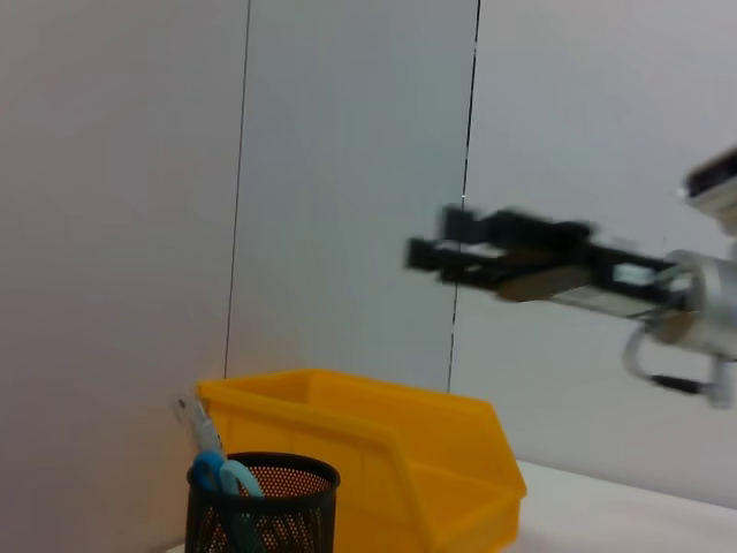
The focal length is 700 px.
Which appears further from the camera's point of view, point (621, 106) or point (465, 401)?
point (621, 106)

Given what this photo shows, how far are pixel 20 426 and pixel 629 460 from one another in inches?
24.97

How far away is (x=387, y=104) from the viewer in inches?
28.89

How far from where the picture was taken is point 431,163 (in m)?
0.822

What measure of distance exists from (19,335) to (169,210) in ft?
0.447

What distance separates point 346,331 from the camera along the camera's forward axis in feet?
2.316

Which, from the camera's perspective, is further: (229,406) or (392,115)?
(392,115)

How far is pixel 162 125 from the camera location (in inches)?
19.50

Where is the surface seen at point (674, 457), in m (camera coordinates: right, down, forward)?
(0.341, 0.195, 0.770)

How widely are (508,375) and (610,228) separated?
213mm

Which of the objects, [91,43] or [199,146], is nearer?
[91,43]

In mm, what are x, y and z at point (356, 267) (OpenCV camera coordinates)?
(-4, -11, 710)

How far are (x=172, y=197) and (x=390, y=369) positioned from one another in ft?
1.187

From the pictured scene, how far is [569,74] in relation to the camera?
833 mm

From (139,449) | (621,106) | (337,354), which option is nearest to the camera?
(139,449)

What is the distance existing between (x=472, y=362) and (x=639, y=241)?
0.807 ft

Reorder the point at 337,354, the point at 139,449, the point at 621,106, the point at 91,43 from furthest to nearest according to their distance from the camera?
1. the point at 621,106
2. the point at 337,354
3. the point at 139,449
4. the point at 91,43

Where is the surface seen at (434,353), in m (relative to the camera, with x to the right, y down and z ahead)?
(0.092, 0.092, 0.867)

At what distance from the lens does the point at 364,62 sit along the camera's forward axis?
2.271ft

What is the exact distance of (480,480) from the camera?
1.798 ft

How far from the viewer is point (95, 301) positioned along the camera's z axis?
46.1cm

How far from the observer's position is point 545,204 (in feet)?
2.776

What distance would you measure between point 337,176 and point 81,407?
32.1 centimetres
